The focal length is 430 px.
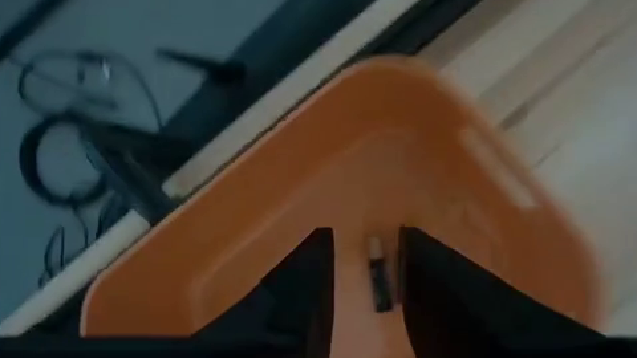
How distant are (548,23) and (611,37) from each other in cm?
3.3

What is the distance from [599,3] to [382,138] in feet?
0.456

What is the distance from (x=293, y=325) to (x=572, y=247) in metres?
0.147

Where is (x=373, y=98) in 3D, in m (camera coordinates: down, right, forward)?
(-0.040, 0.028, 0.216)

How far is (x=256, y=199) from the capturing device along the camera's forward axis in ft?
0.801

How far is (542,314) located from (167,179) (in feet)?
0.794

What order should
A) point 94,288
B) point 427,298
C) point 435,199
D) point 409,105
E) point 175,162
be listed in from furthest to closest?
point 175,162 → point 435,199 → point 409,105 → point 94,288 → point 427,298

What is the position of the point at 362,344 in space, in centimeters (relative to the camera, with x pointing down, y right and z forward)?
(9.4, 2.5, 24.7)

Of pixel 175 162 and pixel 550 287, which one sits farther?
pixel 175 162

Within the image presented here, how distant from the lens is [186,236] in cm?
20.8

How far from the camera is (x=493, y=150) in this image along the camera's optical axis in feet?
0.584

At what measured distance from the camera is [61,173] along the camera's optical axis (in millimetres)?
980

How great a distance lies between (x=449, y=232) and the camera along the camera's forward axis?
9.48 inches

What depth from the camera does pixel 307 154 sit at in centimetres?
23.8

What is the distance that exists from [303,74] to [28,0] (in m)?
1.131

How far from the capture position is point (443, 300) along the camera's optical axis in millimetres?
75

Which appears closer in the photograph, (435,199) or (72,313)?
(435,199)

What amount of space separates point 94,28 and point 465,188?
1.031 metres

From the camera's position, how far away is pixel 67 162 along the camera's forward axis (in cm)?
97.8

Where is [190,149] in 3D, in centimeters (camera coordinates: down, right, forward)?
(-1.9, -8.2, 27.6)

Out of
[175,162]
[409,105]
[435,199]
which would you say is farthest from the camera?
[175,162]

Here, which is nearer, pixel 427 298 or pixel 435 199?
pixel 427 298

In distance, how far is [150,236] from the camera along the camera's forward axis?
0.188 metres
